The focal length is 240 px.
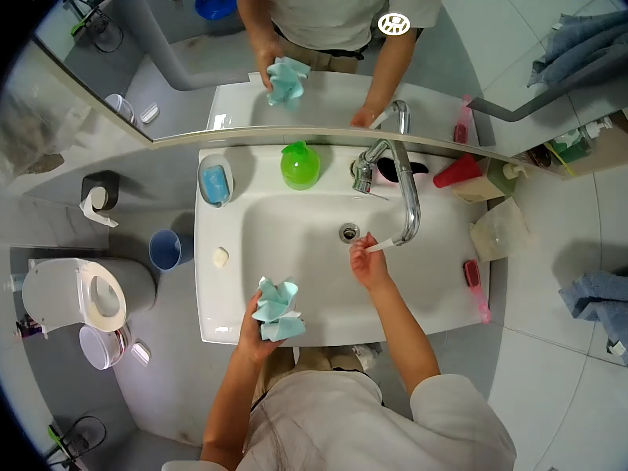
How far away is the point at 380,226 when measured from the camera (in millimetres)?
722

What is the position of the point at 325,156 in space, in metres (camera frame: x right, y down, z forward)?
(0.024, -0.188, 0.551)

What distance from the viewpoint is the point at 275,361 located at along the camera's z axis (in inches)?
24.70

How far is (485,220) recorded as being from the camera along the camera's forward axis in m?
0.531

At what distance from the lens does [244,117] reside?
557 mm

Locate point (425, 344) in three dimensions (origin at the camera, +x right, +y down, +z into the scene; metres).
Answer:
(0.203, 0.204, 0.382)

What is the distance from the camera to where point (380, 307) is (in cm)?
46.0

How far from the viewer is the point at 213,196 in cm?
48.4

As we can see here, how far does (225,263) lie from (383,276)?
362 millimetres

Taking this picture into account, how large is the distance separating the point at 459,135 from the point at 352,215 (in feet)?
1.369

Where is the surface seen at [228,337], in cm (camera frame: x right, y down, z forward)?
(-22.0, 25.0, 53.8)

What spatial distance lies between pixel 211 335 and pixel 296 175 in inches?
17.16

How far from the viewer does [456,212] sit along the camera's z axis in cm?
56.6

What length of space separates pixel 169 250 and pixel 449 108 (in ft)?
4.510

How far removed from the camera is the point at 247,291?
550mm

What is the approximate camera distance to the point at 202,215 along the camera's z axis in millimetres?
534

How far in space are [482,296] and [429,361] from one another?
324 mm

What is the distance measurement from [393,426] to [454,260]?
491 millimetres
